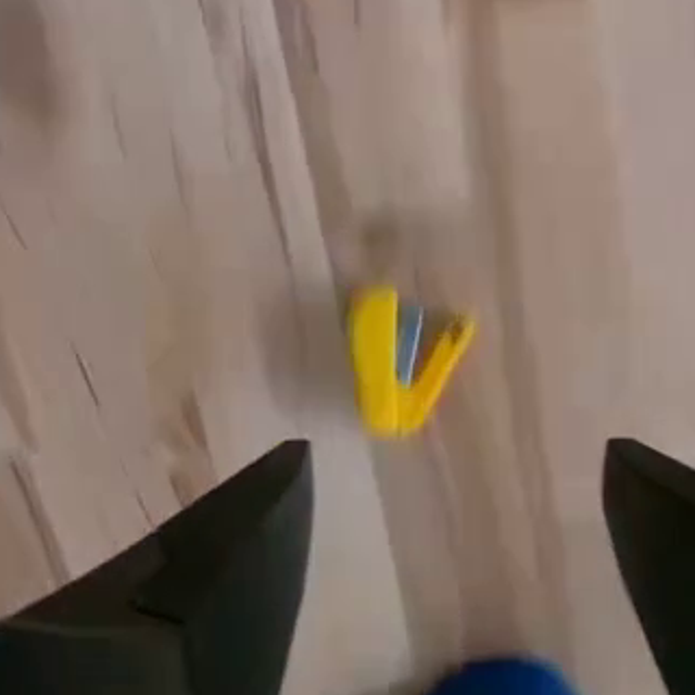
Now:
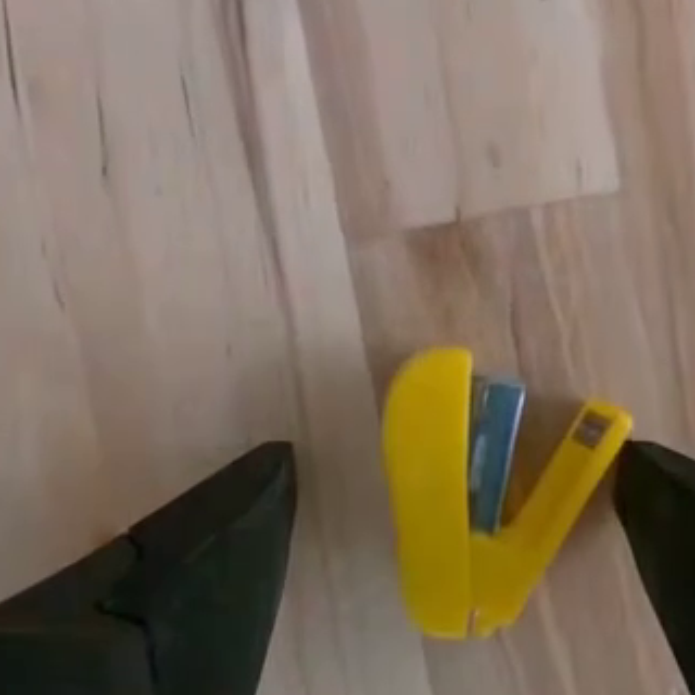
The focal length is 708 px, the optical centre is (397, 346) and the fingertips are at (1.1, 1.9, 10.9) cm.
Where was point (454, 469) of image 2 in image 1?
[389, 359]
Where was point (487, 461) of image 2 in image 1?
[404, 347]
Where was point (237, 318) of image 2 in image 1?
[259, 273]
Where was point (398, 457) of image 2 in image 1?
[359, 354]
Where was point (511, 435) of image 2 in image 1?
[416, 334]
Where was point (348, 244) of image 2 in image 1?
[323, 228]
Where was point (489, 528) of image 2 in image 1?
[406, 384]
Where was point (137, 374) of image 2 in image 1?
[203, 306]
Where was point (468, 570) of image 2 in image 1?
[396, 406]
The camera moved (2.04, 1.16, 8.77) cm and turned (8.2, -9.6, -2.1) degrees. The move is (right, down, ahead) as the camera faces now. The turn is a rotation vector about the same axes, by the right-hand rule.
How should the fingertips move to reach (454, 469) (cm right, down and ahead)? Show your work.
Match in image 1: (389, 359)
Lens distortion: small
With the camera's turn undone = (389, 359) rotated by (-8.2, 9.6, 2.1) degrees = (507, 464)
Disparity in x = 507 - 454 = 53 px
Pixels from centre = 507 - 397 = 110 px
Depth = (focal length * move right - pixels from centre * move ahead) / disparity = (708 * 2.04 - 110 * 8.77) / 53 = (1444.32 - 964.7) / 53 = 479.62 / 53 = 9.0 cm
Right of the camera = (x - centre x) * depth / focal length = (454 - 397) * 9.0 / 708 = 0.7 cm
Down from the camera = (y - centre y) * depth / focal length = (469 - 346) * 9.0 / 708 = 1.6 cm
From the fingertips = (right, down, depth) - fingertips = (0.7, 1.6, 9.0) - (1.1, 1.9, 10.9) = (-0.4, -0.3, -1.9) cm
Is that point where the fingertips would close? yes
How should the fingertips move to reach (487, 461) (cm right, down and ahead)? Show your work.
Match in image 1: (404, 347)
Lens distortion: small
With the camera's turn undone = (404, 347) rotated by (-8.2, 9.6, 2.1) degrees = (523, 453)
Disparity in x = 523 - 487 = 36 px
Pixels from centre = 523 - 397 = 126 px
Depth = (focal length * move right - pixels from centre * move ahead) / disparity = (708 * 2.04 - 126 * 8.77) / 36 = (1444.32 - 1105.02) / 36 = 339.3 / 36 = 9.4 cm
Right of the camera = (x - centre x) * depth / focal length = (487 - 397) * 9.4 / 708 = 1.2 cm
Down from the camera = (y - centre y) * depth / focal length = (461 - 346) * 9.4 / 708 = 1.5 cm
From the fingertips = (right, down, depth) - fingertips = (1.2, 1.5, 9.4) - (1.1, 1.9, 10.9) = (0.1, -0.4, -1.5) cm
Is that point where the fingertips would close? yes
